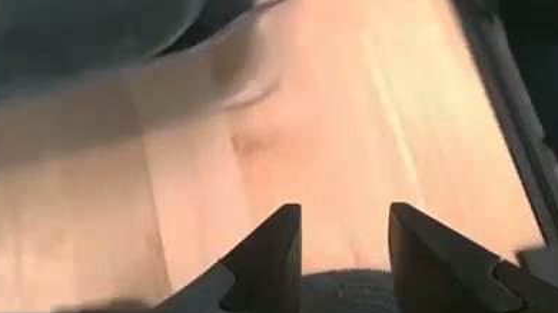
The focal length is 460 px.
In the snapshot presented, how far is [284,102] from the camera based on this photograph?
0.866ft

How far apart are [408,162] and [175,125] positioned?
13.2cm

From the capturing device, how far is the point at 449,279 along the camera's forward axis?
70 millimetres

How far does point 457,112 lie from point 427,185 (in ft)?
0.162

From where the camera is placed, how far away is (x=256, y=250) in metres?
0.079

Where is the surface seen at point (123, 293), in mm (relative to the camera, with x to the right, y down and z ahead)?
(-76, 68, 235)

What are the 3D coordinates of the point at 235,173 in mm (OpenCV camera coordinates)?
(-23, 9, 252)

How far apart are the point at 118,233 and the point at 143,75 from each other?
8.9 centimetres

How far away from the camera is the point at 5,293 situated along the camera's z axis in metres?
0.233

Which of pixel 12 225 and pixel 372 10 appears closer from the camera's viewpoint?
pixel 12 225

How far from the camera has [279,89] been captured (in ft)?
0.872

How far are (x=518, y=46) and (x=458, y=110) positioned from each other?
66 millimetres

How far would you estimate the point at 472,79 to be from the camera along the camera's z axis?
27.4cm

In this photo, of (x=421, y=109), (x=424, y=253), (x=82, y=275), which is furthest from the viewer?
(x=421, y=109)

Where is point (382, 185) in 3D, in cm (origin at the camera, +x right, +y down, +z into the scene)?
(5.8, 1.6, 25.5)

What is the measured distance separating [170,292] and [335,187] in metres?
0.100

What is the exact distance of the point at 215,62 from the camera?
0.268m

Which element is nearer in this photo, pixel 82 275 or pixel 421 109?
pixel 82 275

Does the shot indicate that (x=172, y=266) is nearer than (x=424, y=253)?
No

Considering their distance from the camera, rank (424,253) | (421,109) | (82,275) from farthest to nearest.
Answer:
(421,109) → (82,275) → (424,253)

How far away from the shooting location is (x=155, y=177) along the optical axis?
25.0cm

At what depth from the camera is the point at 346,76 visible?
0.885 ft

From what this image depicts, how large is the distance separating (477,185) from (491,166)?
1.5 cm
